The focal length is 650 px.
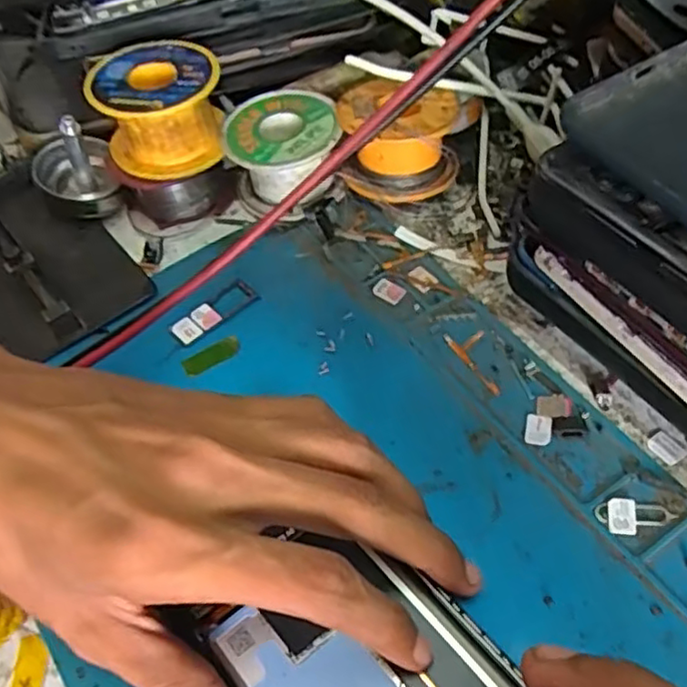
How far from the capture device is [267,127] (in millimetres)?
319

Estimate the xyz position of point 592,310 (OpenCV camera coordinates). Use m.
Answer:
(0.085, -0.009, 0.220)

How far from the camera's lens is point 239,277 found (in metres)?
0.295

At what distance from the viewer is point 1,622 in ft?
0.694

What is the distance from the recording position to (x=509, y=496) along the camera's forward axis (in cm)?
21.5

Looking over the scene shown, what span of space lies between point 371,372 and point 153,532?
124 millimetres

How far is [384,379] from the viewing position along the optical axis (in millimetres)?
252

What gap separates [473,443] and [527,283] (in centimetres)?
6.3

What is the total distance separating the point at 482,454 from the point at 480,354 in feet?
0.146

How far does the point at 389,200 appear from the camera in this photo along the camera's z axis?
0.311 m

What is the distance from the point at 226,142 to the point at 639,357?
19.9 cm

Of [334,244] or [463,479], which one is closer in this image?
[463,479]

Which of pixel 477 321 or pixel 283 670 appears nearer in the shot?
pixel 283 670

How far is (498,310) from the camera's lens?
0.272 metres

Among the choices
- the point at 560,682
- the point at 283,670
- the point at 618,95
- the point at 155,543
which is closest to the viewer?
the point at 560,682

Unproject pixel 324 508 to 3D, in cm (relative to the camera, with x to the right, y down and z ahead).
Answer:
(-0.4, 4.5, 16.9)

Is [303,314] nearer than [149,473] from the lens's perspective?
No

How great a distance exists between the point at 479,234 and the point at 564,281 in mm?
74

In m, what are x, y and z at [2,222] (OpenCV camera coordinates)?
(-0.159, -0.051, 0.339)

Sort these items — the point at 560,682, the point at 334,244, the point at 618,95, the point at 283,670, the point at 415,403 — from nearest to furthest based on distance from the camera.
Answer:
the point at 560,682 < the point at 283,670 < the point at 618,95 < the point at 415,403 < the point at 334,244

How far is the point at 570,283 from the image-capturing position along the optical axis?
22.8 cm

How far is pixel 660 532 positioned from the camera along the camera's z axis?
19.9 centimetres

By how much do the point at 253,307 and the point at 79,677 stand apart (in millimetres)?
156
